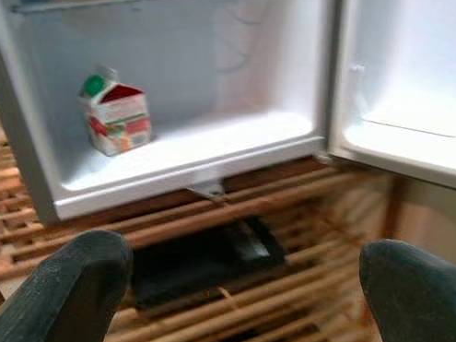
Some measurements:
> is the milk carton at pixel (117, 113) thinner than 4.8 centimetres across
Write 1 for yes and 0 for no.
0
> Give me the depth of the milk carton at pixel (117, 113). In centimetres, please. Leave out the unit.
48.1
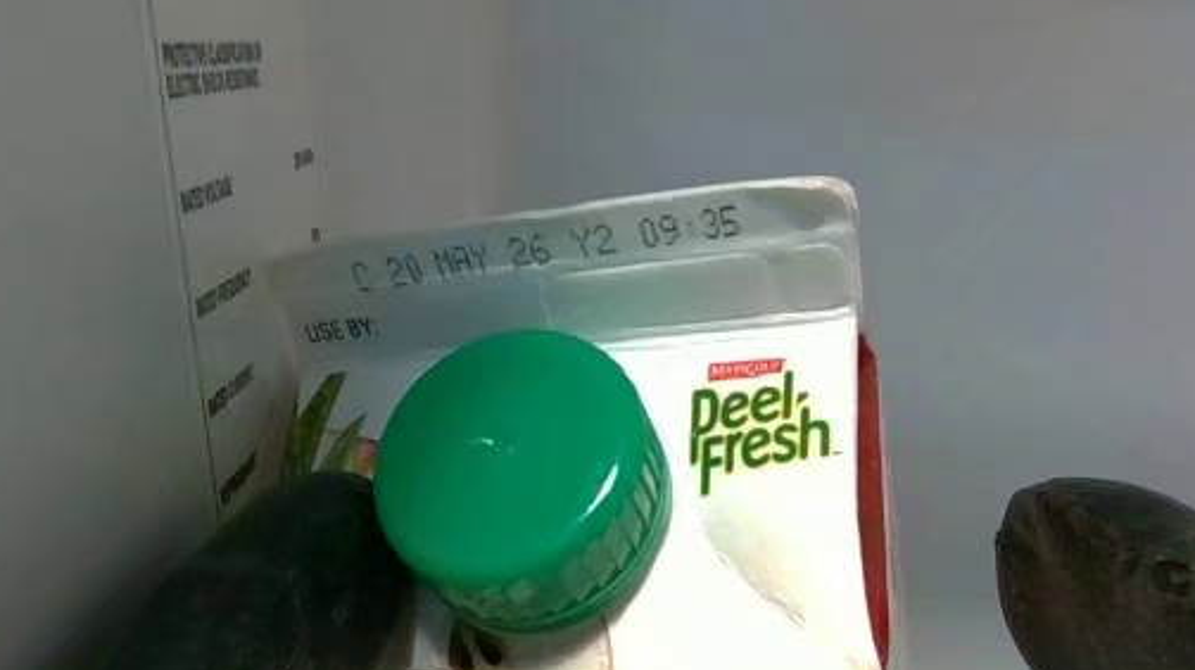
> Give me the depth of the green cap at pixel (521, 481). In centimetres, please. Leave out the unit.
8.2
